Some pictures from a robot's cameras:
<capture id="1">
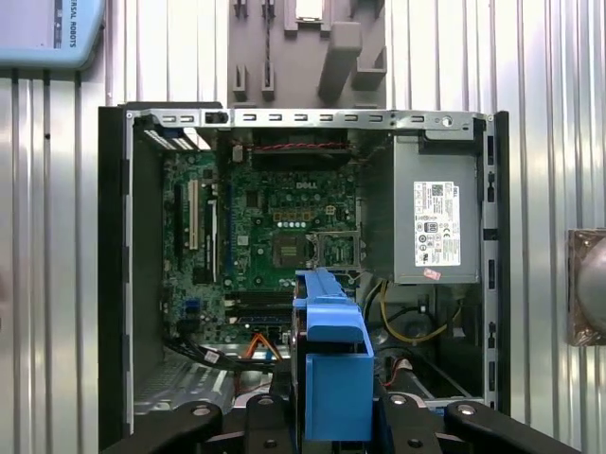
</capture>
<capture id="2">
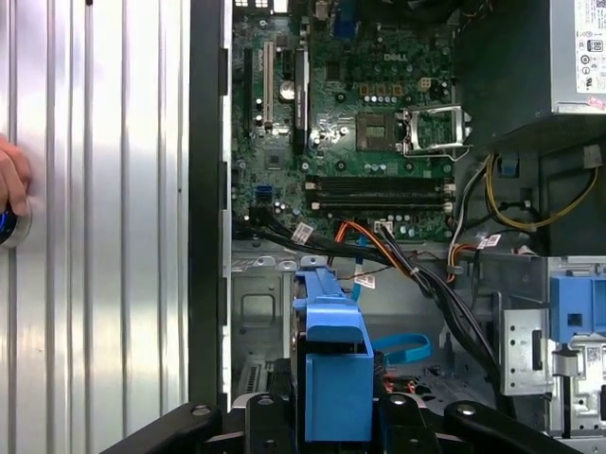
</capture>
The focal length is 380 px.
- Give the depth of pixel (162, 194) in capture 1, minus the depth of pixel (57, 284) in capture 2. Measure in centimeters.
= 6.7
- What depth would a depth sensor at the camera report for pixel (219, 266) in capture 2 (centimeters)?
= 24.3
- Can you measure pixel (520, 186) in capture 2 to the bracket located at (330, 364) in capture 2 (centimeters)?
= 40.6
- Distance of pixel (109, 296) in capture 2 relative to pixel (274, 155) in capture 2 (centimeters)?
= 23.6
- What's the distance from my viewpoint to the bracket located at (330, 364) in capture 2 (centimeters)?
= 11.4
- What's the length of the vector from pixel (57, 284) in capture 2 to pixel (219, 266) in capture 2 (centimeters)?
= 26.8
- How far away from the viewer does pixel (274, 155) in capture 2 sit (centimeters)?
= 39.9
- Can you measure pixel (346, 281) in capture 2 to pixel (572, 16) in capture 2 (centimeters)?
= 27.3
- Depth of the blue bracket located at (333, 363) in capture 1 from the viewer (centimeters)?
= 11.4
